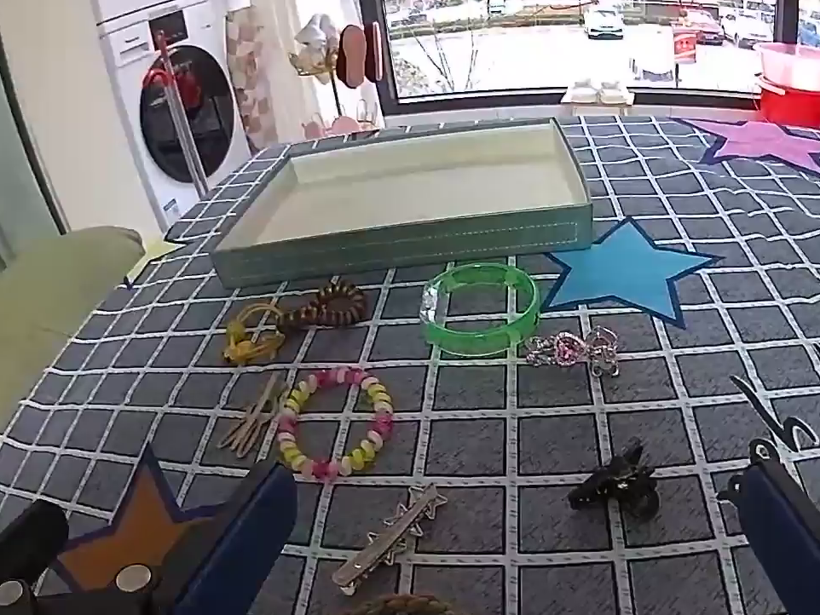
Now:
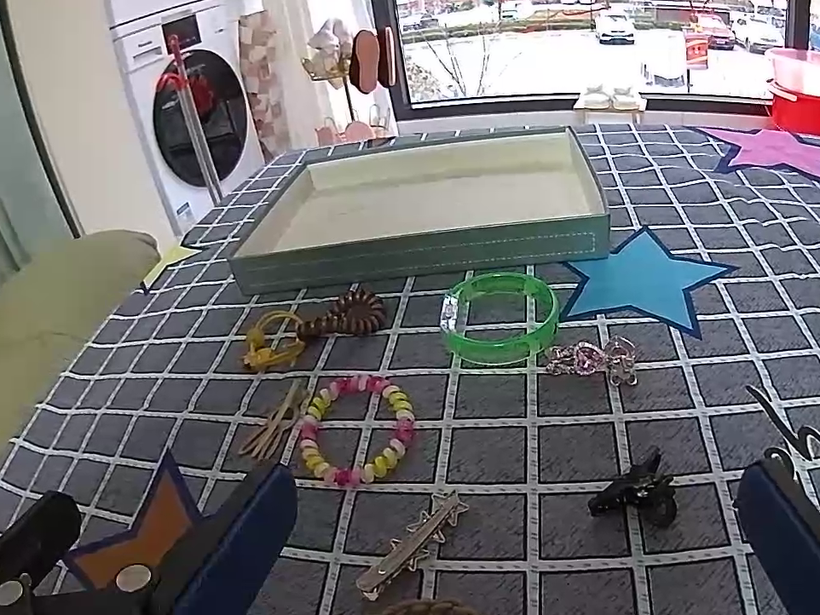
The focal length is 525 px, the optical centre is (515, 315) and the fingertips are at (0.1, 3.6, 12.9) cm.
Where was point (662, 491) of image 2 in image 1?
[644, 483]
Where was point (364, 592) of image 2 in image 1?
[341, 586]
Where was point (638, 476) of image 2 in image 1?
[619, 468]
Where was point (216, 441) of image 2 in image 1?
[195, 435]
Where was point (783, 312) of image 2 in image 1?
[769, 302]
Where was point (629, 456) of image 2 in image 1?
[610, 448]
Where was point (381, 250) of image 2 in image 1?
[362, 242]
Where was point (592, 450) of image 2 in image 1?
[573, 441]
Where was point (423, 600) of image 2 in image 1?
[400, 595]
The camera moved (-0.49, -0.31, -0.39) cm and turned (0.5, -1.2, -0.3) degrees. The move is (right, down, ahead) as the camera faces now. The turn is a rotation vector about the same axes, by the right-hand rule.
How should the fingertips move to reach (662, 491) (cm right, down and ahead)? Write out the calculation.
Match in image 1: (644, 483)
Lens distortion: small
Without the rotation = (644, 483) rotated by (-0.5, 1.2, 0.3) degrees = (655, 490)
Disparity in x = 655 - 662 = -7 px, too small to triangulate
Estimated depth ≈ 20.4 cm
Right of the camera ≈ 6.1 cm
Down from the camera ≈ 7.3 cm
From the fingertips = (right, down, depth) - fingertips = (6.1, 7.3, 20.4) - (0.1, 3.6, 12.9) = (6.0, 3.7, 7.5) cm
Would the fingertips close on that exact spot? no
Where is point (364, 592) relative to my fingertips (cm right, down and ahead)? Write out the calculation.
Match in image 1: (341, 586)
Lens distortion: too large to triangulate
Estimated depth ≈ 18.2 cm
Right of the camera ≈ -6.0 cm
Down from the camera ≈ 11.0 cm
From the fingertips = (right, down, depth) - fingertips = (-6.0, 11.0, 18.2) - (0.1, 3.6, 12.9) = (-6.1, 7.4, 5.3) cm
Would the fingertips close on that exact spot? no
